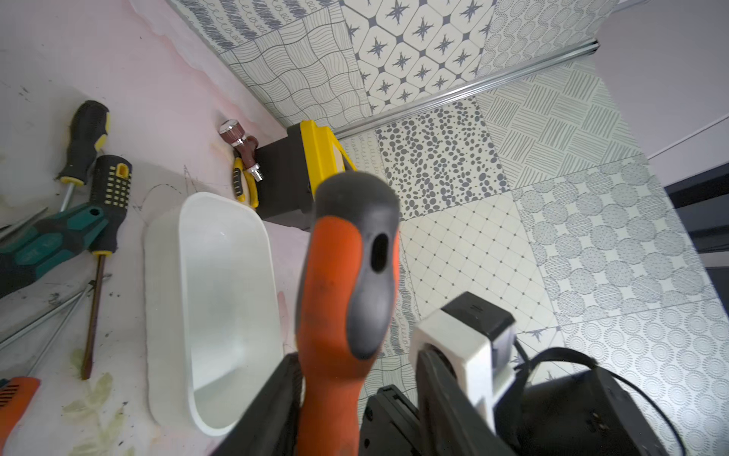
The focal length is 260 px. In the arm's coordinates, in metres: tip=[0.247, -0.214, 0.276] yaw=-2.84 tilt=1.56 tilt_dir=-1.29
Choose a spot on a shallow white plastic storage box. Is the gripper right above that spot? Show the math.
Shallow white plastic storage box: pixel (161, 284)
Going straight down, the gripper lands at: (360, 366)
Offset right in the picture ~ 0.006 m (as if seen from straight overhead; perspective puts the point's pixel left of the landing spot)
Offset up in the picture ~ 0.136 m
Picture right, in the arm's axes = (cos(yaw), sin(yaw)) = (cos(-2.84), sin(-2.84)) = (-0.955, -0.297)
Picture up, in the arm's axes = (-sin(yaw), cos(yaw)) = (0.297, -0.955)
Move = offset right * picture right + offset up * picture up = 0.006 * (-0.955, -0.297) + 0.136 * (0.297, -0.955) = (0.035, -0.132) m
Goal = tip + move = (0.247, -0.214) + (0.035, -0.132) = (0.282, -0.346) m
Length of the move = sqrt(0.035**2 + (-0.132)**2) = 0.137 m
Lined up (within 0.02 m)? 0.137 >= 0.02, so no
